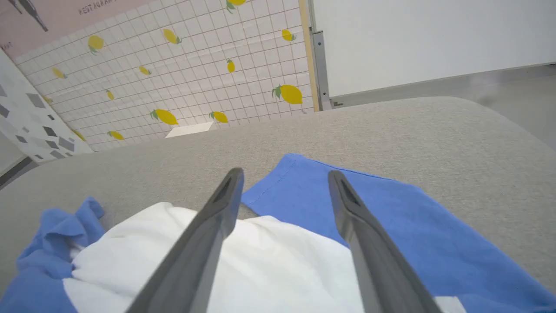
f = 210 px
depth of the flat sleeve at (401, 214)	190 mm
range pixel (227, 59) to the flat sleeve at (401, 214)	804 mm
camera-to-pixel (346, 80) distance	1000 mm
